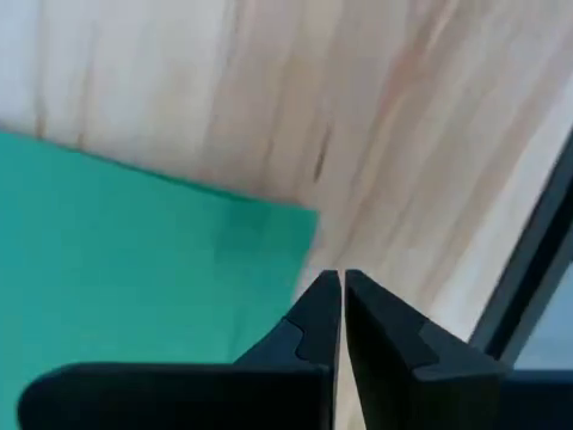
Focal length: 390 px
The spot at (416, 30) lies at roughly 4 inches from the camera.
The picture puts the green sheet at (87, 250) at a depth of 5 inches.
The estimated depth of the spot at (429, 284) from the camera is 5 inches.
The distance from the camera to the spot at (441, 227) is 5 inches.
